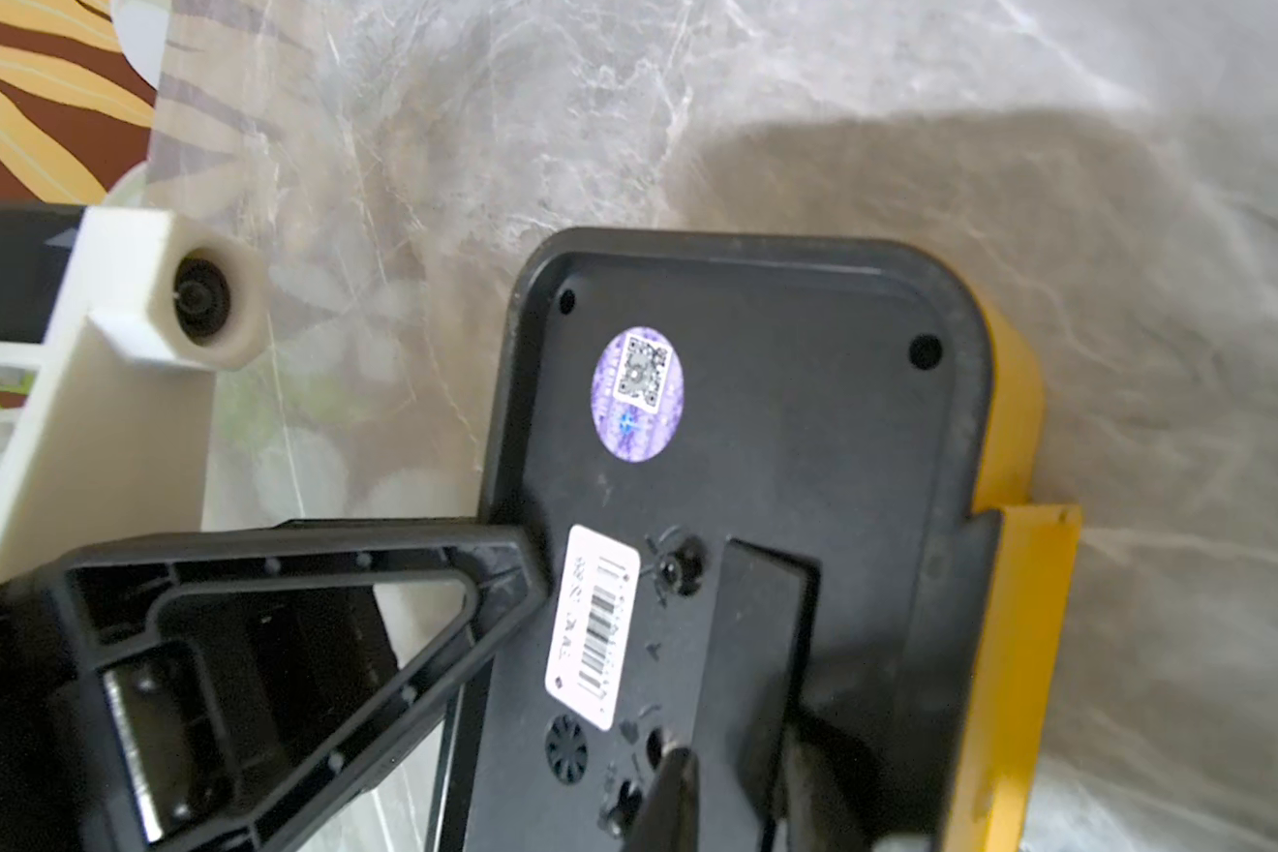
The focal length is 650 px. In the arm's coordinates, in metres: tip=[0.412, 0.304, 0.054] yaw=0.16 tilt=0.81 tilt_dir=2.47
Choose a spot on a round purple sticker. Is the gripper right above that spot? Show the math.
Round purple sticker: pixel (637, 388)
Going straight down, the gripper lands at: (751, 777)
Gap right in the image ≈ -0.029 m
Gap up in the image ≈ 0.057 m
Image right, in the arm's axes = (cos(yaw), sin(yaw)) = (cos(0.16), sin(0.16)) = (0.987, 0.159)
Image up, in the arm's axes = (-sin(yaw), cos(yaw)) = (-0.159, 0.987)
Move = gap right × image right + gap up × image up = -0.029 × (0.987, 0.159) + 0.057 × (-0.159, 0.987) = (-0.038, 0.052) m
Goal = tip + move = (0.412, 0.304) + (-0.038, 0.052) = (0.374, 0.356) m
Distance to move = √((-0.038)² + 0.052²) = 0.064 m
Lined up (within 0.02 m)? 0.064 ≥ 0.02, so no
